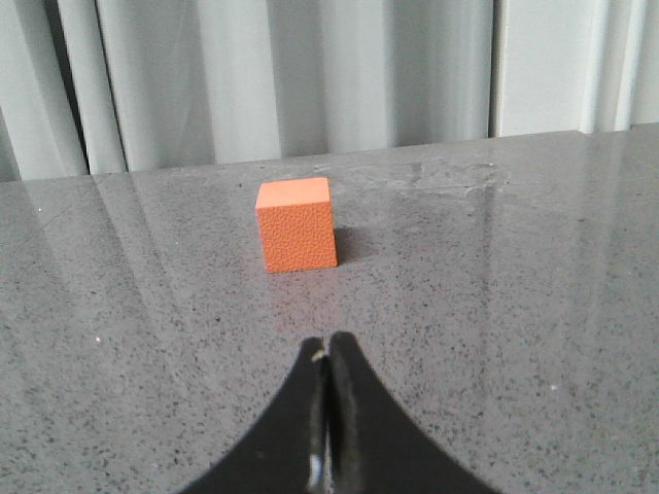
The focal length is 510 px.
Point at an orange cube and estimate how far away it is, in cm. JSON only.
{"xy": [293, 208], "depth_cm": 39.6}
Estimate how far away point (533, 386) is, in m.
0.277
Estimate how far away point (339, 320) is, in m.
0.350
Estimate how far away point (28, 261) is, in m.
0.486
